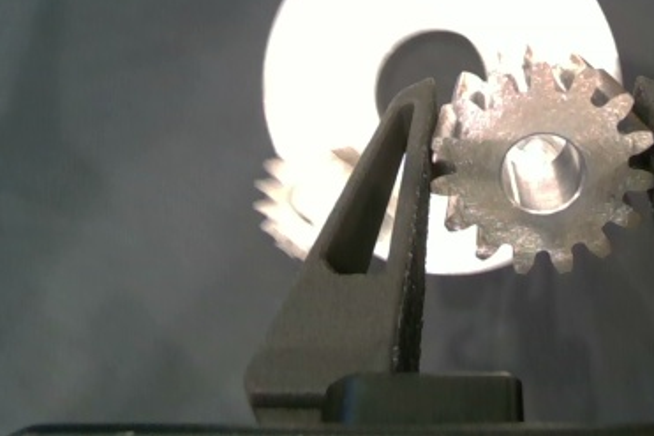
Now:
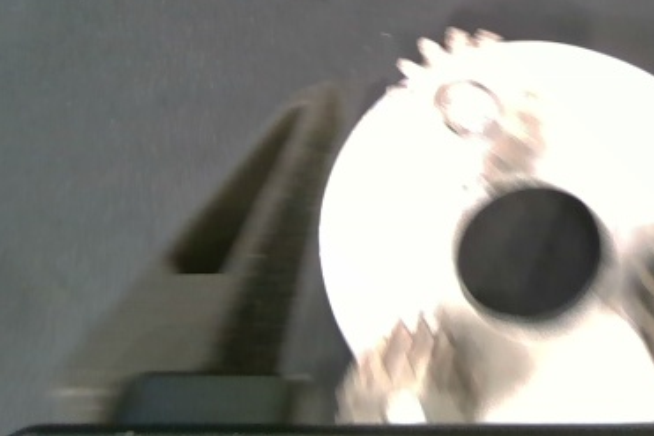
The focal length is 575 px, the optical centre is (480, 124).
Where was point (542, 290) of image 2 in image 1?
hidden
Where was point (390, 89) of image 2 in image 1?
out of view
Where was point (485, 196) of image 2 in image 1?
[379, 47]
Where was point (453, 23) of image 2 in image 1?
out of view
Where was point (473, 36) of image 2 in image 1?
out of view
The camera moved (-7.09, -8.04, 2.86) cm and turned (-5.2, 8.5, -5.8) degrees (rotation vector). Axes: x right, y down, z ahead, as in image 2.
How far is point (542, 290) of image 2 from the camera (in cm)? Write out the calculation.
Match in image 1: hidden, so can't triangulate
Depth by eye ≈ 19.2 cm
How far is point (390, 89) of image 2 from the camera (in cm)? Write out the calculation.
Match in image 1: out of view, so can't triangulate
Depth by eye ≈ 19.0 cm
